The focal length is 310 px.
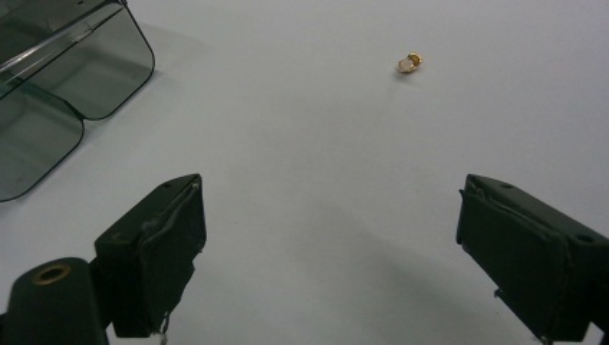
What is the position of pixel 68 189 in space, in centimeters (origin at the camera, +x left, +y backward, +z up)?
(12.4, -16.3, -0.9)

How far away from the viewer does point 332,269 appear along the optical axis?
0.131 meters

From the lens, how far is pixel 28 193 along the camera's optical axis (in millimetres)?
164

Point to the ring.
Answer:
(410, 62)

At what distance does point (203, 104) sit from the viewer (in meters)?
0.189

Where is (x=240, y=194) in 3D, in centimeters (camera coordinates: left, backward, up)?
(3.1, -15.4, -1.1)

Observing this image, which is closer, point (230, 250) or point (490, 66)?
point (230, 250)

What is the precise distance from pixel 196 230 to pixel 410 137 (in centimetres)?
11.8

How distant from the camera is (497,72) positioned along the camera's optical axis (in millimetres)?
179

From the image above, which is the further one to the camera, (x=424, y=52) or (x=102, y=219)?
(x=424, y=52)

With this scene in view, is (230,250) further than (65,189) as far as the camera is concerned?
No

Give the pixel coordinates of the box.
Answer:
(65,65)

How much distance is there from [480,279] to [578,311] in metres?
0.064

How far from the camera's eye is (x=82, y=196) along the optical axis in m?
0.160

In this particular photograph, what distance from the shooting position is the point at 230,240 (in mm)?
142

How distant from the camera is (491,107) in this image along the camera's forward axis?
16.6cm

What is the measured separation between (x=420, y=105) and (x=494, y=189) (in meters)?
0.099

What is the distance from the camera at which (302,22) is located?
0.732 feet

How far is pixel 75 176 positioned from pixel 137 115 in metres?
0.047
